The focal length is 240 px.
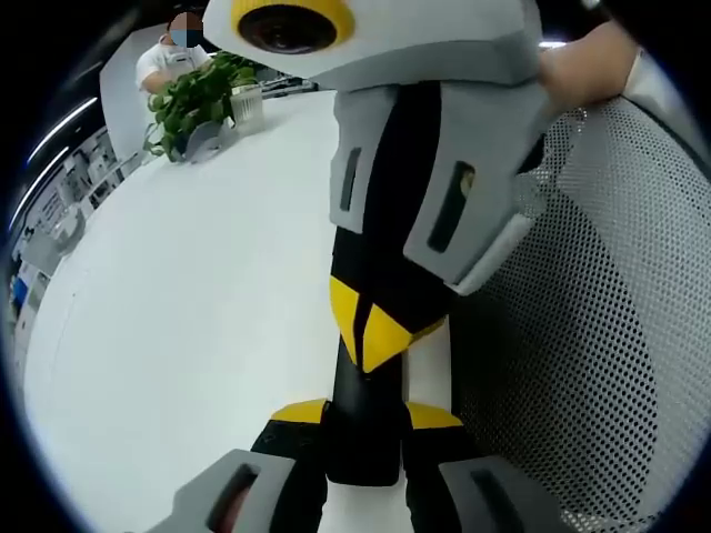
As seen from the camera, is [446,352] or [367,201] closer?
[367,201]

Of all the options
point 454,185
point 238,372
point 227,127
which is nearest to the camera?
point 454,185

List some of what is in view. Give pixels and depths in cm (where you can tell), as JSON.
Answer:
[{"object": "white table", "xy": [189, 300], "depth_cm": 16.1}, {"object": "potted green plant", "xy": [203, 96]}, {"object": "slim black remote control", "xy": [362, 429], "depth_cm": 9.9}]

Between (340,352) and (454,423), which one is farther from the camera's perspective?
(340,352)

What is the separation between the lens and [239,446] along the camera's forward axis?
0.100 meters

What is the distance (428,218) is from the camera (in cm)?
6.5

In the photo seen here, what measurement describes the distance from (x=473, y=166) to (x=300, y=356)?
136 mm

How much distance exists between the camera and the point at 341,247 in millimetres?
99

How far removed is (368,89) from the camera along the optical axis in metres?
0.066

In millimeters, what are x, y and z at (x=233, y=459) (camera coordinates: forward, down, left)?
(48, 54, 41)

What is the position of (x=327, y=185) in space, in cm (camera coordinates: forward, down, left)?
(26.1, -11.8, 4.9)

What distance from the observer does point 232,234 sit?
8.24 inches

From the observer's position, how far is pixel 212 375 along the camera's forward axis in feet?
0.413

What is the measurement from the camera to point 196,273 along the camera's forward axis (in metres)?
0.178

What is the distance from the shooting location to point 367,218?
8.6cm

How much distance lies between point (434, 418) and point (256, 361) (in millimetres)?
114

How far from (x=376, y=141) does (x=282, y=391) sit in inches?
5.43
